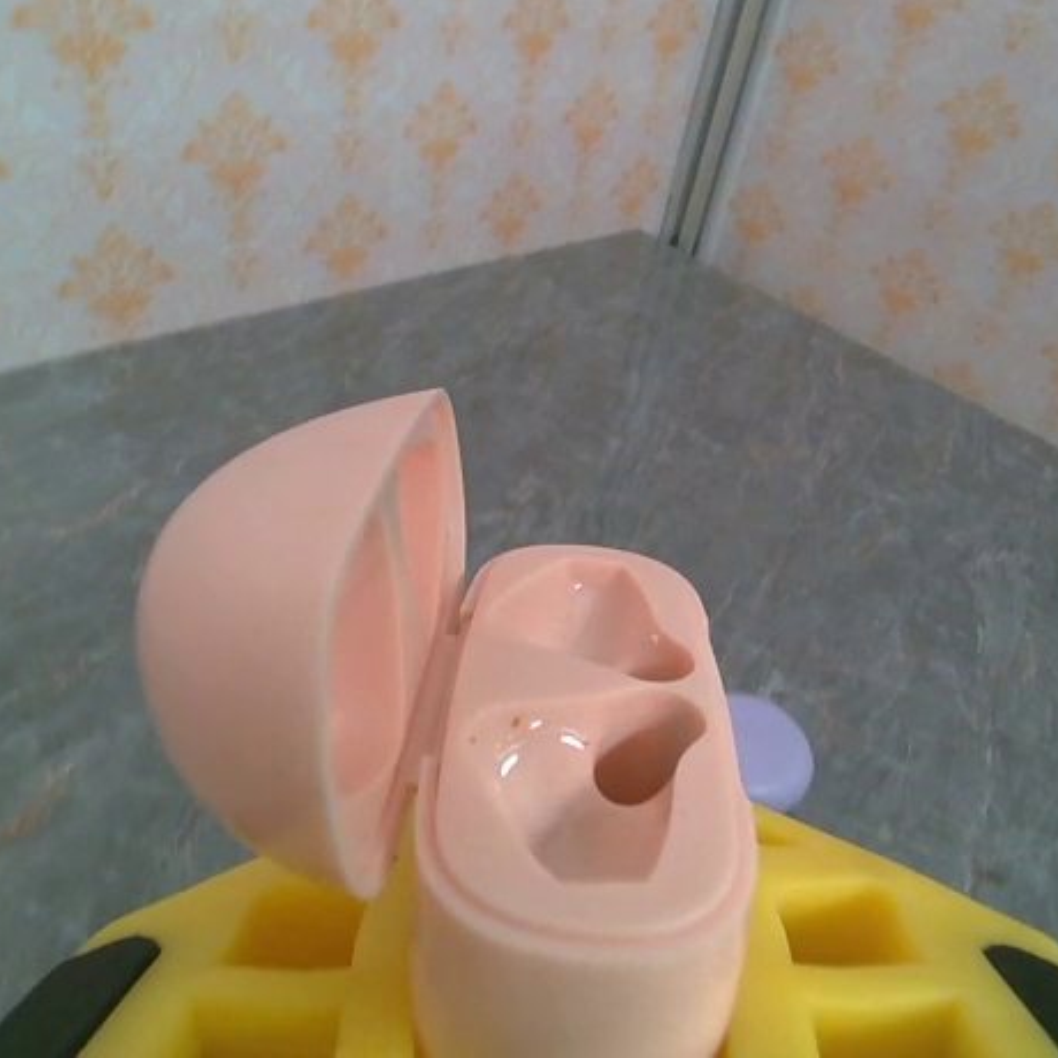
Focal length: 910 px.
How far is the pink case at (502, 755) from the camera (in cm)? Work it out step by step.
Real size ≈ 4.8 cm
Endpoints: (234, 458), (730, 1008)
Apparent size = sqrt((730 - 234)^2 + (1008 - 458)^2) = 741 px
Depth = focal length * real size / apparent size = 910 * 4.8 / 741 = 5.9 cm
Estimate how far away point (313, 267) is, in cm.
55.5
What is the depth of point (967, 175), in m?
0.637
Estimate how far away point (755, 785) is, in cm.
30.9
